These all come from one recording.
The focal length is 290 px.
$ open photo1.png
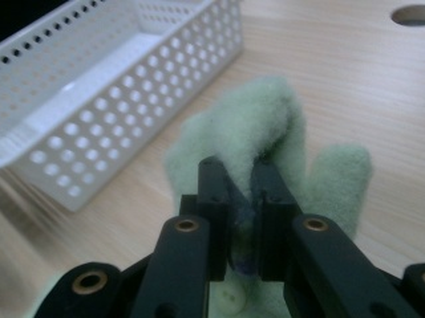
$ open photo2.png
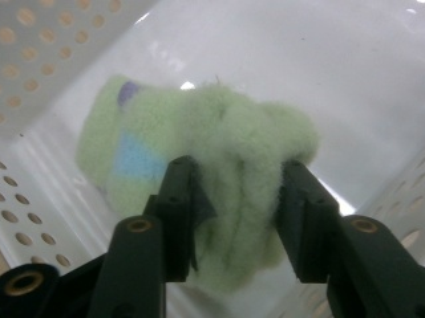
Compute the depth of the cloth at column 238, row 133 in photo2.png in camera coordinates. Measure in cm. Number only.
9.4
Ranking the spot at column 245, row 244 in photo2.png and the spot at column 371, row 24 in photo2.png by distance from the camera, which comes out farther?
spot at column 371, row 24 in photo2.png
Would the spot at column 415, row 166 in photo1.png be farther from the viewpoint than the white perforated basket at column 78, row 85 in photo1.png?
nope
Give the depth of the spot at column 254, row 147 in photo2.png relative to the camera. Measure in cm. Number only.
9.2
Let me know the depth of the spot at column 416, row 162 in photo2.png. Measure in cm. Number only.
14.3
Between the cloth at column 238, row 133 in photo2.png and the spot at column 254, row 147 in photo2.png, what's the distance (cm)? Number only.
0.7
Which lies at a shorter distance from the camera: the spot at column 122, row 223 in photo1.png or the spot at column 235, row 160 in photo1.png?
spot at column 235, row 160 in photo1.png
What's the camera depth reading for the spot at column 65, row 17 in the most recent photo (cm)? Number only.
17.2
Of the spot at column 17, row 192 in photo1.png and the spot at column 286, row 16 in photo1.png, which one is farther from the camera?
spot at column 286, row 16 in photo1.png
